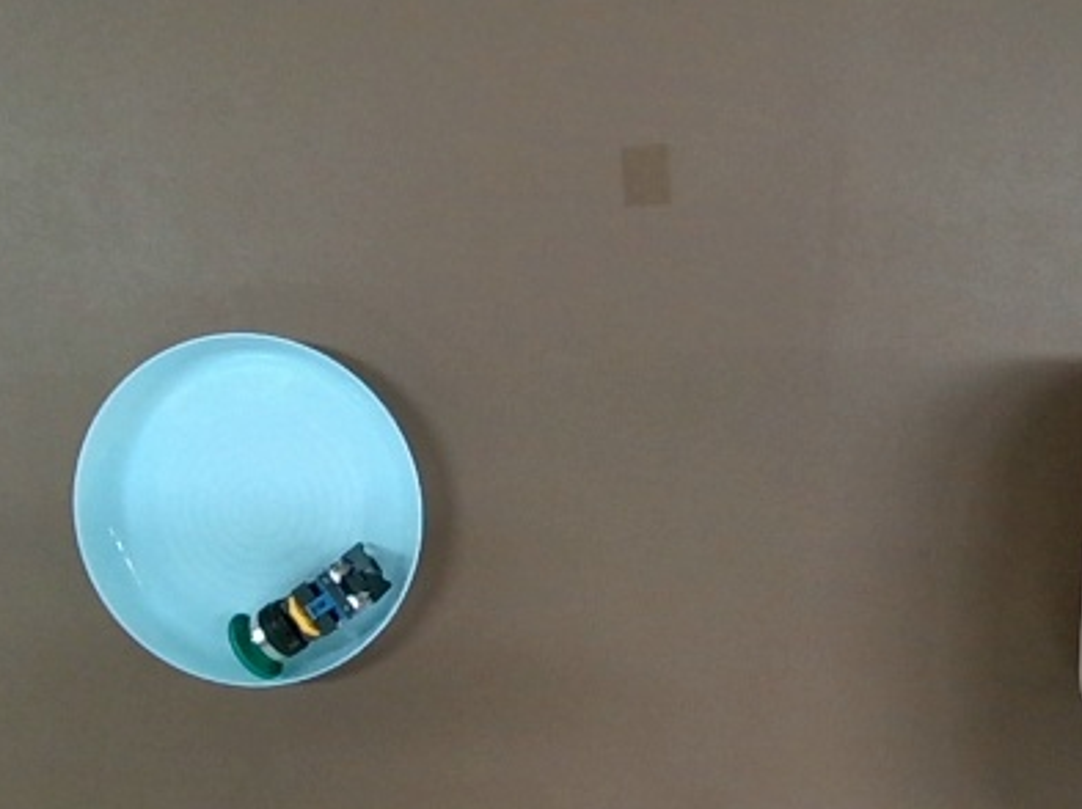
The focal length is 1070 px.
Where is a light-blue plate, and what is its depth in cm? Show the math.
Location: (238, 460)
Endpoints: (121, 384), (374, 637)
Apparent size = √((374 - 121)² + (637 - 384)²) = 358 px
Physical size ≈ 18.5 cm
Depth = focal length × physical size / apparent size = 1070 × 18.5 / 358 = 55.3 cm
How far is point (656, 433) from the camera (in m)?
0.547
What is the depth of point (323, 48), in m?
0.536
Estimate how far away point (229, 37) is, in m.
0.538
